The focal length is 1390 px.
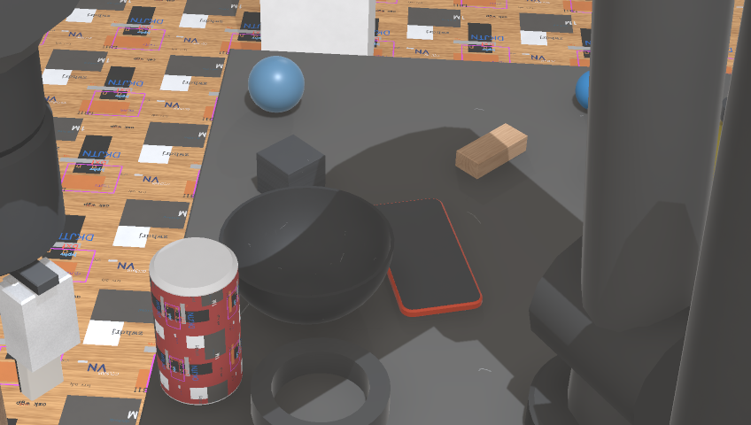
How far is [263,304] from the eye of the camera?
1.11m

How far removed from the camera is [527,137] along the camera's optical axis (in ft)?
4.45

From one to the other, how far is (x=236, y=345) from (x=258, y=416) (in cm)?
5.7

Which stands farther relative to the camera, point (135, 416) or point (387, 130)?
point (135, 416)

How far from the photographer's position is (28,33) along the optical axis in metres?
0.52

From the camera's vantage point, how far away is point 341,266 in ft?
3.97

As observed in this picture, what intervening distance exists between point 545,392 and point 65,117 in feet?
6.80

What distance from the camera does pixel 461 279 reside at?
1201mm

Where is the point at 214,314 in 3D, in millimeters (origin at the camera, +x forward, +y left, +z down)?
(1029, 119, 76)

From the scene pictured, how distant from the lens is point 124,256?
2602mm

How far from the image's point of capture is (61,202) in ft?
2.03

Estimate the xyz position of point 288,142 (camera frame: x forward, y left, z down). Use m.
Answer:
(1.288, 0.081, -0.064)

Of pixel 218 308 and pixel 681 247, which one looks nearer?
pixel 681 247

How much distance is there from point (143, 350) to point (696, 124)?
1.71 meters

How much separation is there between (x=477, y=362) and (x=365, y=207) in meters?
0.17

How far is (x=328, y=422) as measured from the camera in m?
1.04

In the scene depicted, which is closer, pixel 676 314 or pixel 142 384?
pixel 676 314
